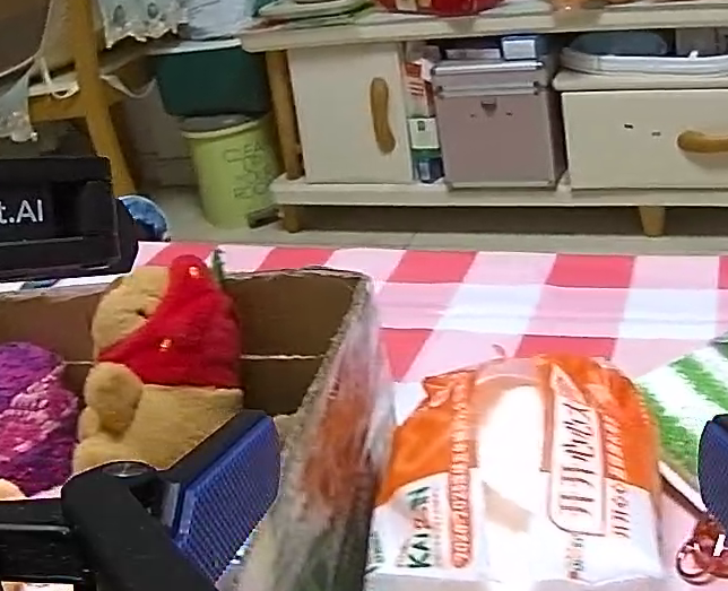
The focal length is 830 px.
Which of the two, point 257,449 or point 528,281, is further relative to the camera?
point 528,281

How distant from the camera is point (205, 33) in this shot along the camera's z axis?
1.741m

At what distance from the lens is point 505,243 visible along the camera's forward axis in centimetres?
148.7

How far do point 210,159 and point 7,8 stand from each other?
546 mm

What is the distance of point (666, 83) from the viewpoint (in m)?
1.253

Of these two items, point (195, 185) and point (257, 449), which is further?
point (195, 185)

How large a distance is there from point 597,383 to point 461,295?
19.9 centimetres

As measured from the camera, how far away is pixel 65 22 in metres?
1.531

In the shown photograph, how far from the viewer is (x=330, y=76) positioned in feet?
5.001

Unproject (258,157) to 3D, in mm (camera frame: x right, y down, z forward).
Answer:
(-223, -282, 1724)

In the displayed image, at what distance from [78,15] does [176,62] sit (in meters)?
0.262

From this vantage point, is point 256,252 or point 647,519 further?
point 256,252

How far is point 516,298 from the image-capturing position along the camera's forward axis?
0.490m

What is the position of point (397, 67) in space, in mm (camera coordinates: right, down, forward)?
(54, -404, 1456)

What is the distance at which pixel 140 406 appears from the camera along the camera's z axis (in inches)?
11.95

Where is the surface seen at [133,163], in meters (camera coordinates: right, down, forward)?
(-0.580, -0.318, 2.031)

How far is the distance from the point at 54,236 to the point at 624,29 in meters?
1.283

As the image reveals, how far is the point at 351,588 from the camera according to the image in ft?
0.890

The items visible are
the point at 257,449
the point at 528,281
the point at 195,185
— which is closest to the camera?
the point at 257,449

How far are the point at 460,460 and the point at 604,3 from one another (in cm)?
117.6

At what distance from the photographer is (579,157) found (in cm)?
136.9

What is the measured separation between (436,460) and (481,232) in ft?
4.251

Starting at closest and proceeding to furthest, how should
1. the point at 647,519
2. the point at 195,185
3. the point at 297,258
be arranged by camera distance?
the point at 647,519 < the point at 297,258 < the point at 195,185
